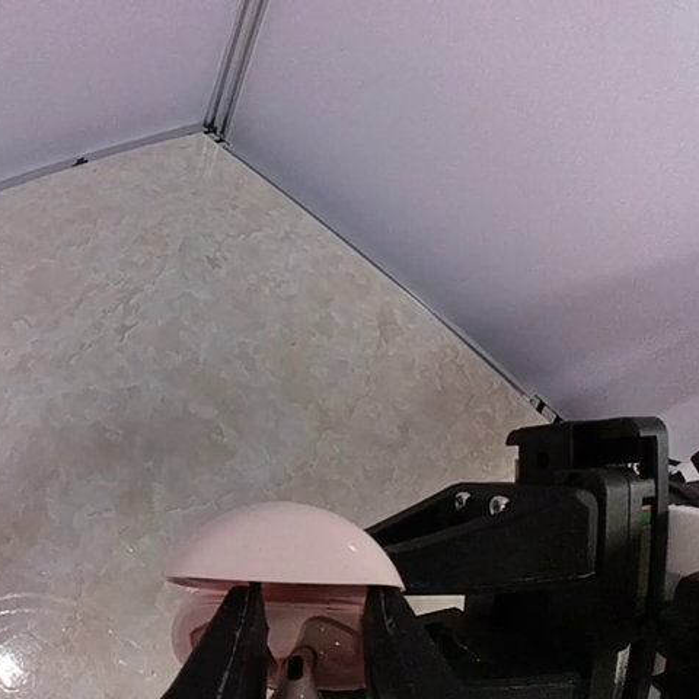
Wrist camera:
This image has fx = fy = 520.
1. Tell me the sideways distance I'd have to cover to line up with the small pale earbud. Use a full sentence.
Measured sideways from the fingers, the position of the small pale earbud is 0.3 cm left.
2. To aim the TCP right at the small pale earbud, is that up or down in the image? Use a full sentence.
Per the wrist feed, pointing the jaws at the small pale earbud needs a move down.
3. Tell me the gap between the fingertips and the lid. Tell me briefly.
Distance from the fingertips to the lid: 1.7 cm.
4. what depth is the small pale earbud at
Use a full sentence.
From the lens, the small pale earbud is about 9.1 cm away.
